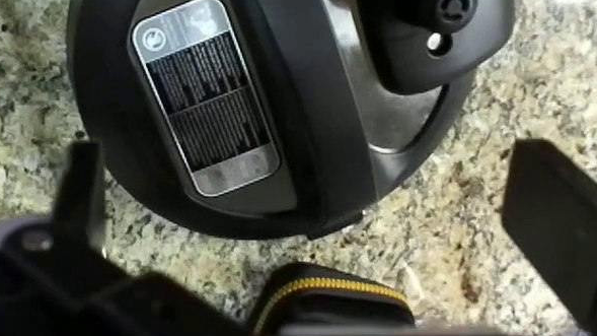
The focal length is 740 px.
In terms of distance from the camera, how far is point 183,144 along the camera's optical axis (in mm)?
376

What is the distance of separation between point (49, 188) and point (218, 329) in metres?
0.348

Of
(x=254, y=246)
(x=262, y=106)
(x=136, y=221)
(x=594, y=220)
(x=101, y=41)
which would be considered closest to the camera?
(x=594, y=220)

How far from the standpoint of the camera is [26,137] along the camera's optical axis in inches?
15.49

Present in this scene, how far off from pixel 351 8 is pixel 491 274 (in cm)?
25.9

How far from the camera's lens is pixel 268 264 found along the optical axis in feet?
1.594

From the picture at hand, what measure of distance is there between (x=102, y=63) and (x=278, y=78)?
3.39 inches

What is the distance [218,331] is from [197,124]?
28.9 cm

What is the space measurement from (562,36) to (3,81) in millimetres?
334

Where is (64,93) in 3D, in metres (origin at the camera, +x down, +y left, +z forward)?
(-0.040, 0.127, 0.390)

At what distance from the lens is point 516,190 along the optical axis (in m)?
0.169

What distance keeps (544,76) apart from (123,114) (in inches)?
10.70

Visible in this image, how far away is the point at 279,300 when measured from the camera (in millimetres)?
460

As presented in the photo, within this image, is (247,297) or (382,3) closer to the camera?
(382,3)

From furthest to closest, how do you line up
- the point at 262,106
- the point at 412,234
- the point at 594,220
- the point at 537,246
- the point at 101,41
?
the point at 412,234
the point at 262,106
the point at 101,41
the point at 537,246
the point at 594,220

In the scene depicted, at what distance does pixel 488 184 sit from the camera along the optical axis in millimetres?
516

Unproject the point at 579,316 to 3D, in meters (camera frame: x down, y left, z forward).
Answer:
(0.026, -0.049, 0.146)

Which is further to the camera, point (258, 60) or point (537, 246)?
point (258, 60)

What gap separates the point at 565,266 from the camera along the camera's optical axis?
0.495ft

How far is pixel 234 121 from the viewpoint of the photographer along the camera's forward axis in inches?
14.82

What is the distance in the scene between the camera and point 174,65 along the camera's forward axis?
35.4 cm

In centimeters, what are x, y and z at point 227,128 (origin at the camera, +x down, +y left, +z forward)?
(-2.0, 3.6, 37.7)
